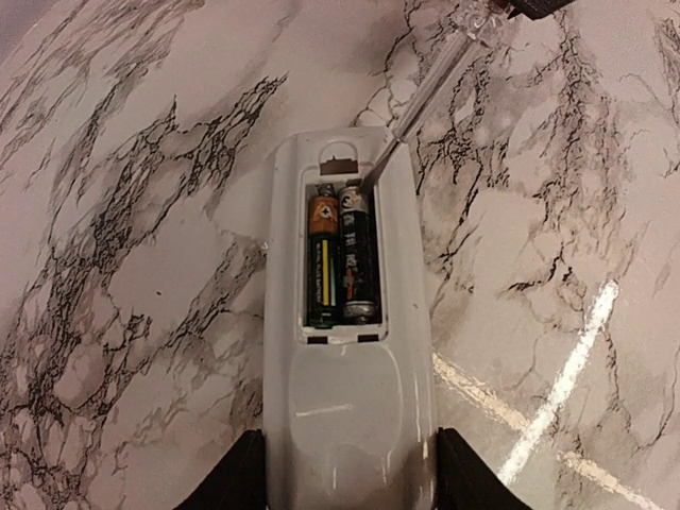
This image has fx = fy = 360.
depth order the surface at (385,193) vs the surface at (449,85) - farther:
the surface at (449,85)
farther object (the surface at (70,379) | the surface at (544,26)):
the surface at (544,26)
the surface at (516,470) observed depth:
105 millimeters
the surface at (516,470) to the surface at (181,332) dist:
135 millimeters
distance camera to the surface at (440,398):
114 millimeters
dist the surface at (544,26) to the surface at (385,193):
159 millimeters
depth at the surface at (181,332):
125 millimeters
